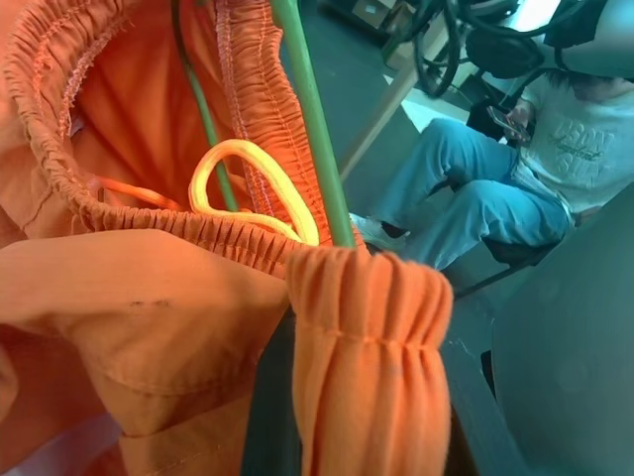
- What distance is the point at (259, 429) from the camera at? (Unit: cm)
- The point at (259, 429) sits about 6.1 cm away.
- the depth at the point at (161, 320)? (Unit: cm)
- The camera is 7.9 cm from the point at (161, 320).
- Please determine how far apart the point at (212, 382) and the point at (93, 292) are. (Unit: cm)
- Looks like 3.2 cm.
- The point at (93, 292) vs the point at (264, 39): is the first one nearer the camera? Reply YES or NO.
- YES
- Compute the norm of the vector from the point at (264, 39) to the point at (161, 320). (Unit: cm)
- Around 16.5 cm, point to point.
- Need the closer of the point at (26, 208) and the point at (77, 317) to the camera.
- The point at (77, 317), it seems.
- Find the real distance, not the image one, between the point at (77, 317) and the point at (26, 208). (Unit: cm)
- Around 6.8 cm.
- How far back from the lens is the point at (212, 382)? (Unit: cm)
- That's 8.7 cm.
